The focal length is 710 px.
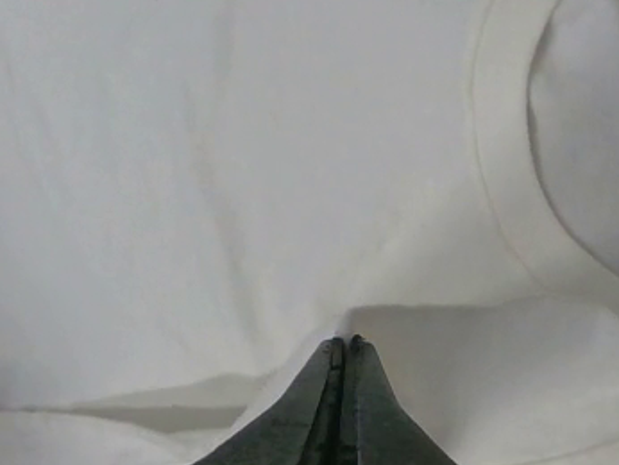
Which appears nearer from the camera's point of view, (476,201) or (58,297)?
(476,201)

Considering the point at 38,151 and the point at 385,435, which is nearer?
the point at 385,435

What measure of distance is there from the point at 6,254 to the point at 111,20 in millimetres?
176

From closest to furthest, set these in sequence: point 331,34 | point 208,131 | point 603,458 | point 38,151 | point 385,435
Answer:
point 385,435 → point 603,458 → point 331,34 → point 208,131 → point 38,151

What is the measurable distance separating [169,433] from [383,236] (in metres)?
0.191

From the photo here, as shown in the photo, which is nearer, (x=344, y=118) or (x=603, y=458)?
(x=603, y=458)

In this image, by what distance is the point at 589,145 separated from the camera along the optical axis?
0.251m

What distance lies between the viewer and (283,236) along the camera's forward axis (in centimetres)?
33.6

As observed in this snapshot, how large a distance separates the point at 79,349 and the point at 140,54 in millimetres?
186

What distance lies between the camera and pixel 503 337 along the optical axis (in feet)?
0.913

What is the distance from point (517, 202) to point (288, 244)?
0.113 meters

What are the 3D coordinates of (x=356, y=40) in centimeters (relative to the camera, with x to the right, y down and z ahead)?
(2.0, -7.9, 29.4)

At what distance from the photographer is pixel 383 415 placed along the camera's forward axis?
99 millimetres

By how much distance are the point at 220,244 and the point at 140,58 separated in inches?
3.96

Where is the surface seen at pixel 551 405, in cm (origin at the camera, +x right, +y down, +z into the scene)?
(9.6, 6.8, 26.8)

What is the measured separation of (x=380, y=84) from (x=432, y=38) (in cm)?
2.9

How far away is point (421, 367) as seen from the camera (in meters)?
0.298

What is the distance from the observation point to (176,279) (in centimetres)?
38.1

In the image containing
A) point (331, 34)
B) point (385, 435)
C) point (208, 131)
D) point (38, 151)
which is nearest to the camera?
point (385, 435)

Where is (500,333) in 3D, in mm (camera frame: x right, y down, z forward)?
(78, 41, 279)

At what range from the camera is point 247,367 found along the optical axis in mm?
366

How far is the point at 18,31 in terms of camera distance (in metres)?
0.407

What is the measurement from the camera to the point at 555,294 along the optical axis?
0.879 ft
